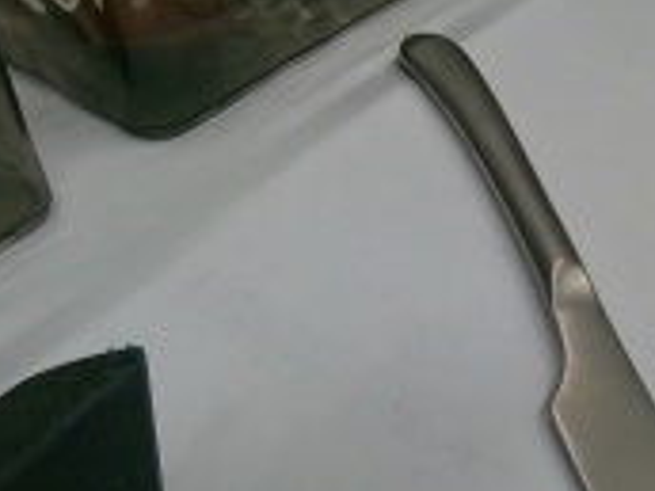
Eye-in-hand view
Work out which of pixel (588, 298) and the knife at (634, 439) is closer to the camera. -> the knife at (634, 439)
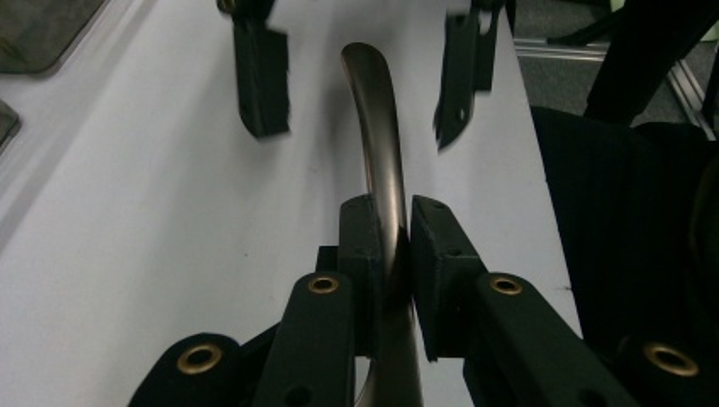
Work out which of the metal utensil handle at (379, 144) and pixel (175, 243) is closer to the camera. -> the metal utensil handle at (379, 144)
